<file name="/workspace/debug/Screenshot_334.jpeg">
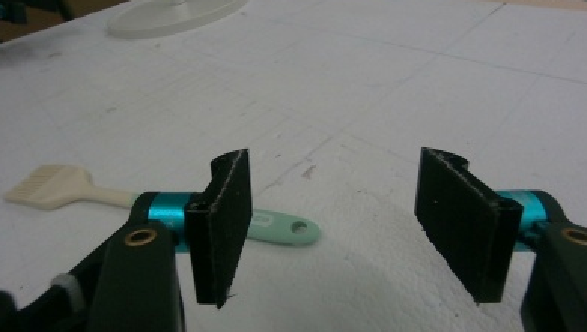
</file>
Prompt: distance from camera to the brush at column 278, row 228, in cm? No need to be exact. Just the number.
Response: 15

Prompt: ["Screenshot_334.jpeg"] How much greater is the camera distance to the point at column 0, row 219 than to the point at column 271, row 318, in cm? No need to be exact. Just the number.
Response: 7

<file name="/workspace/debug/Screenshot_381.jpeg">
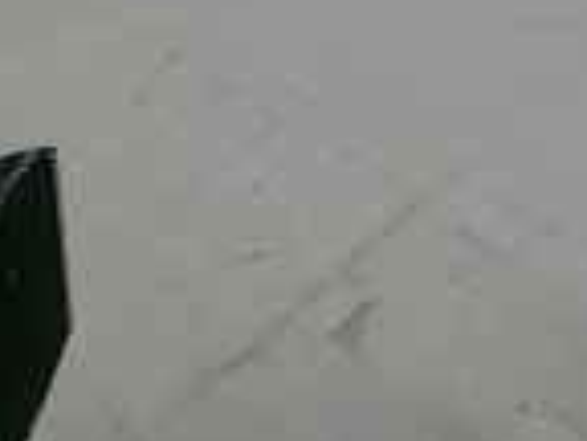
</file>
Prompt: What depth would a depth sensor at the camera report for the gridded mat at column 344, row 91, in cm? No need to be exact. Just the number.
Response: 20

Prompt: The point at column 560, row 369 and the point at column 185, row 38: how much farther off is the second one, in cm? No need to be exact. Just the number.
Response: 8

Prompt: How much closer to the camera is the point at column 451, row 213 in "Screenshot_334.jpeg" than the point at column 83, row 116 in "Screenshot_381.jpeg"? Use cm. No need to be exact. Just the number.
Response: 12

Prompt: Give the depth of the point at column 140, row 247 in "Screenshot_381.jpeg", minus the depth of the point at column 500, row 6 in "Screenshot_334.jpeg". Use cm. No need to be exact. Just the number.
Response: -13

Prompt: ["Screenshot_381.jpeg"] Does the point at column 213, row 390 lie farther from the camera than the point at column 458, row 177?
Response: no

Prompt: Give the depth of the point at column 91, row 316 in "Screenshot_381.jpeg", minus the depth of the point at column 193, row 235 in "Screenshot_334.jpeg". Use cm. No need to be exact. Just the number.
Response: 10

